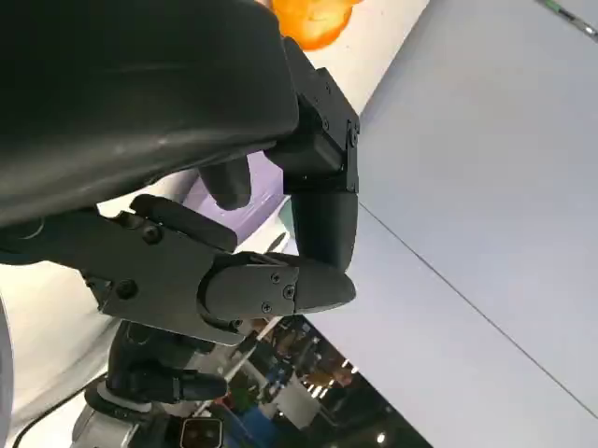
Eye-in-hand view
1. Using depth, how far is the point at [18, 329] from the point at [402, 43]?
58.5 cm
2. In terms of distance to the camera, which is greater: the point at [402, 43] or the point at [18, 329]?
the point at [402, 43]
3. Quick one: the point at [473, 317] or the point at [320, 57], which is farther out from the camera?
the point at [473, 317]
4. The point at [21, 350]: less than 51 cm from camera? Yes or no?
yes
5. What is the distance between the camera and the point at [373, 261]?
74.9 cm
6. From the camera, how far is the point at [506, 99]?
50.9 cm
